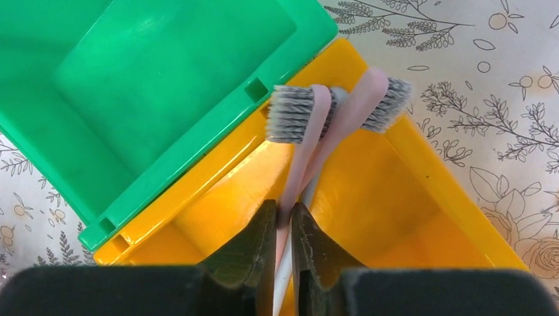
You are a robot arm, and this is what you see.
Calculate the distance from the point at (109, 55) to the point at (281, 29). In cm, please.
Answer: 10.8 centimeters
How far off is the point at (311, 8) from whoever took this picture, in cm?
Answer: 11.3 centimeters
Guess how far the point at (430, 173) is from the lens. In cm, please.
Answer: 11.8 centimeters
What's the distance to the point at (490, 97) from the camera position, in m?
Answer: 0.181 meters
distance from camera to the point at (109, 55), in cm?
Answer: 21.2 centimeters
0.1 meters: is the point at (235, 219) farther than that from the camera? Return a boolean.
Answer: true
